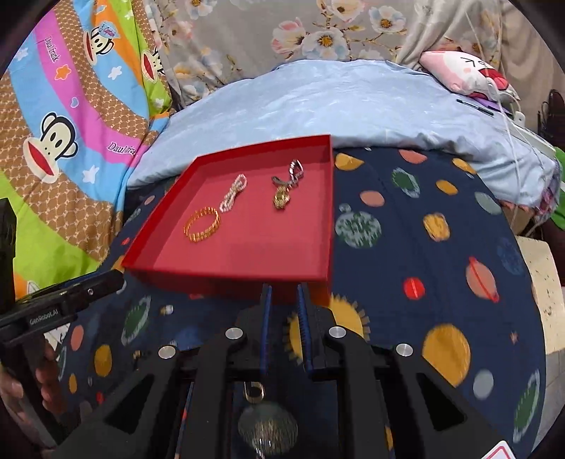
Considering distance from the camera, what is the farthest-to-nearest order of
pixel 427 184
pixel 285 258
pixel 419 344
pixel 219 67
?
pixel 219 67 → pixel 427 184 → pixel 285 258 → pixel 419 344

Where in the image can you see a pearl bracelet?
(233, 192)

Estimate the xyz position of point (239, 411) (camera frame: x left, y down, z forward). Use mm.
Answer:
(37, 143, 136)

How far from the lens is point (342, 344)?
72 millimetres

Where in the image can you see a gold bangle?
(202,223)

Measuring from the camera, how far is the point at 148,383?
49 mm

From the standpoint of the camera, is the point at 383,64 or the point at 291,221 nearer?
the point at 291,221

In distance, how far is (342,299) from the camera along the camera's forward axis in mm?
183

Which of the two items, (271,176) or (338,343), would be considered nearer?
(338,343)

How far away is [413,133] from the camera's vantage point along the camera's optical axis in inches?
11.57

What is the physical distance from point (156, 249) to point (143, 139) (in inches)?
20.89

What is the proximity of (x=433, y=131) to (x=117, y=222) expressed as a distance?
2.257 ft

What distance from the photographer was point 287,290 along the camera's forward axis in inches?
6.52

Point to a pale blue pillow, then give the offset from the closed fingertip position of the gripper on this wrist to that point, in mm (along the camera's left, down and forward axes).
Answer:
(353, 102), offset (-167, -361, 305)

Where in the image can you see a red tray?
(226, 272)

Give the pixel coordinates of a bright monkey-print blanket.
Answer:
[71, 141]

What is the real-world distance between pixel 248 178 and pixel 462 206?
325 millimetres

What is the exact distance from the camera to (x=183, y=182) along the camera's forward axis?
0.33 m

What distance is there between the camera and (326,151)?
0.31 m

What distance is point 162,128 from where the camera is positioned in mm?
660

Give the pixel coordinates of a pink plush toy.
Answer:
(466, 71)

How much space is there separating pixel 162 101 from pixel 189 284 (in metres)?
0.99

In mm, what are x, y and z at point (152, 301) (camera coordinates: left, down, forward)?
(162, 79, 227)
